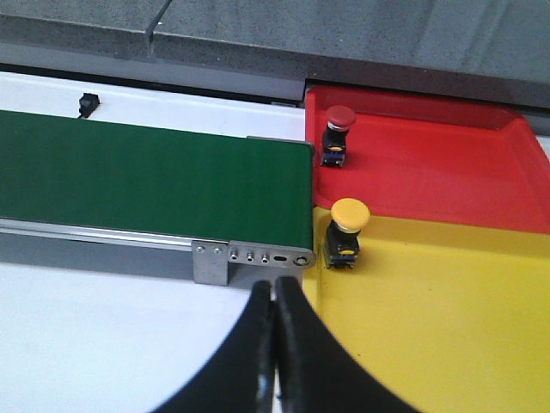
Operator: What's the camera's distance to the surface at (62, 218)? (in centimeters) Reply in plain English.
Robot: The depth of the surface at (62, 218) is 38.3 centimeters.
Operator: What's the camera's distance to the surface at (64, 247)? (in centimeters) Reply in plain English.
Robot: The depth of the surface at (64, 247) is 44.4 centimeters.
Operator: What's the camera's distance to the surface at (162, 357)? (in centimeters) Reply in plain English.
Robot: The depth of the surface at (162, 357) is 37.4 centimeters.
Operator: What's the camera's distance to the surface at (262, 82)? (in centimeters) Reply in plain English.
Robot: The depth of the surface at (262, 82) is 63.5 centimeters.
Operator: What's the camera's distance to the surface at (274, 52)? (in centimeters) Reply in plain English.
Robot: The depth of the surface at (274, 52) is 58.4 centimeters.
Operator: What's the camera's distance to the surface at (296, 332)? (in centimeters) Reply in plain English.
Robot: The depth of the surface at (296, 332) is 8.5 centimeters.
